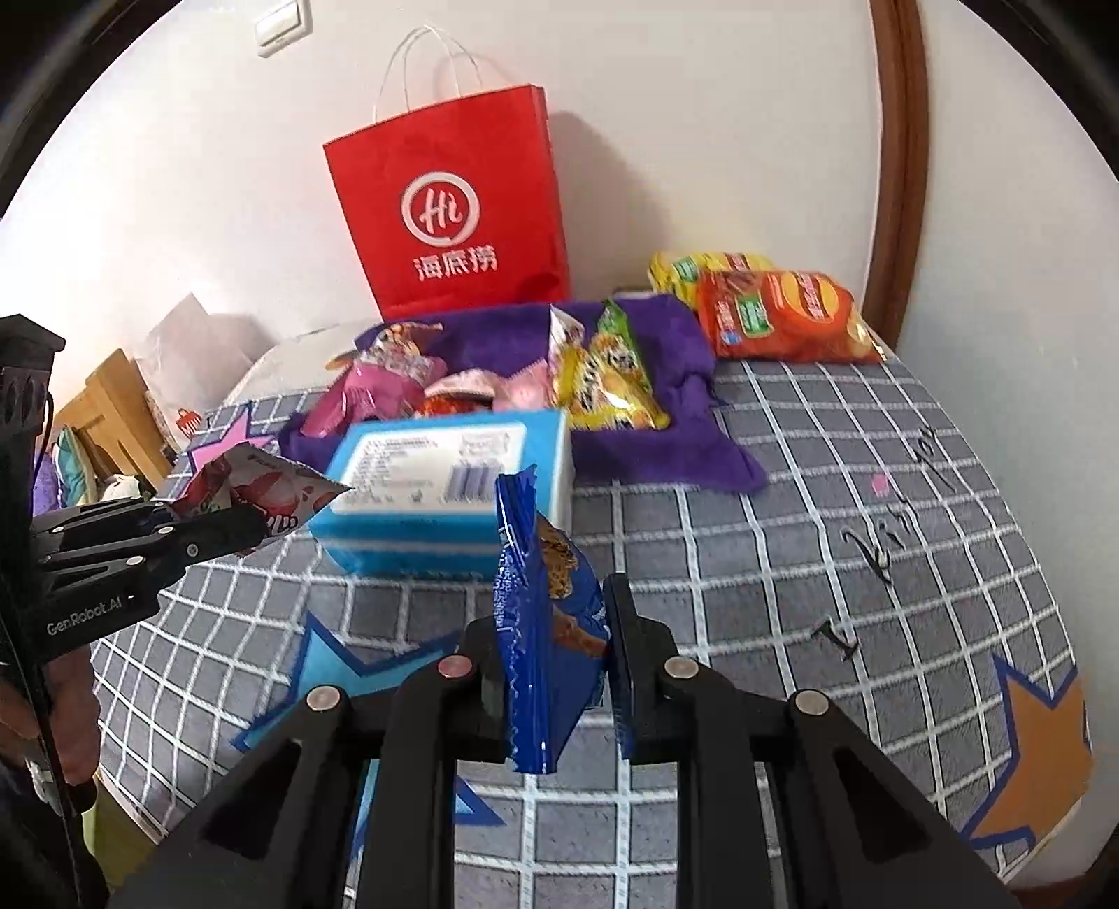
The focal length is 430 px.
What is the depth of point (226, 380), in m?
0.523
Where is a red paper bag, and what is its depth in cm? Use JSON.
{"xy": [448, 194], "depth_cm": 35.1}
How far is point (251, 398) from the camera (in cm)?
47.1
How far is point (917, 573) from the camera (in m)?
0.204
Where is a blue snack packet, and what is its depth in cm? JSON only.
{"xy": [550, 613], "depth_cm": 8.8}
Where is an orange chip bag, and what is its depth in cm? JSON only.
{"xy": [798, 317], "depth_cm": 35.2}
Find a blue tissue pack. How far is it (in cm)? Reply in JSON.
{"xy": [417, 512], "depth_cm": 21.8}
